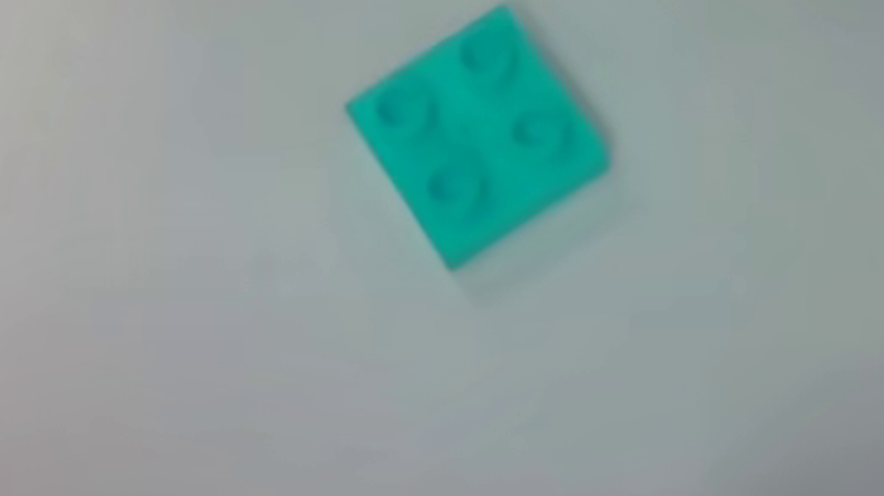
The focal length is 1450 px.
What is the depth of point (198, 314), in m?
0.235
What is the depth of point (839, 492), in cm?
21.3
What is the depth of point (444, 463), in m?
0.221
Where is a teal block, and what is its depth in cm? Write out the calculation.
Position in the image: (480, 133)
Opposite edges: (426, 50), (534, 216)
Size in pixels = √((534 - 426)² + (216 - 50)²) = 198 px
Actual size ≈ 3.3 cm
Depth = focal length × actual size / size in pixels = 1450 × 3.3 / 198 = 24.2 cm
